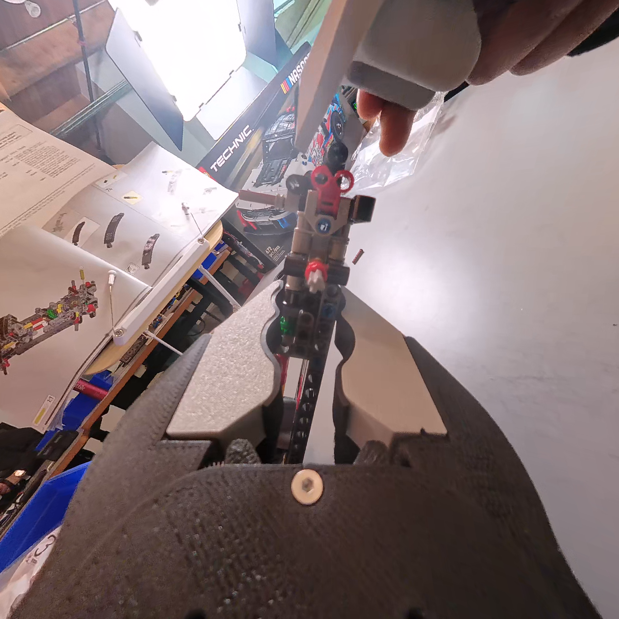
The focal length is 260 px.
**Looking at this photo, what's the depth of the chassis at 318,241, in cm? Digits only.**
10.5

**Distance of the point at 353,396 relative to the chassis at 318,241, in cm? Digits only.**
6.2

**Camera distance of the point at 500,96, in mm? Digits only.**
371

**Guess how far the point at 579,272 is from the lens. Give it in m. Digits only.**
0.159

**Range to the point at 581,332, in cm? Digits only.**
14.0

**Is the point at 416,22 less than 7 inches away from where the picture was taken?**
yes

